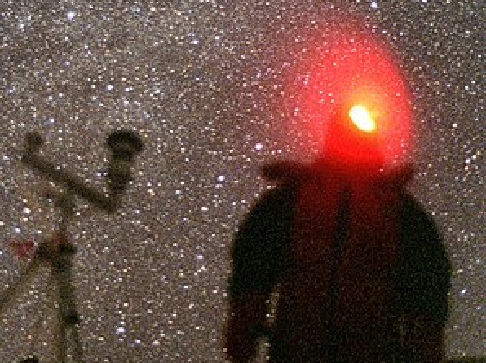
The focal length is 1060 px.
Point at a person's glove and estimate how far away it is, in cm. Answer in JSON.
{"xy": [245, 326], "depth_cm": 450.2}
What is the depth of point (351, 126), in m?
4.977
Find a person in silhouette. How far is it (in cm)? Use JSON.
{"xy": [338, 306], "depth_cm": 451.2}
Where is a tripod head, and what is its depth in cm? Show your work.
Position in the image: (79, 186)
Edge pixels: (23, 163), (131, 170)
Size in the image = sqrt((131 - 23)**2 + (170 - 163)**2) = 108 px
Physical size ~ 48.3 cm
Depth = focal length * physical size / size in the image = 1060 * 48.3 / 108 = 474.1 cm
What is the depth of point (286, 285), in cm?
457.7
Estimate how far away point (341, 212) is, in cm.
465.4
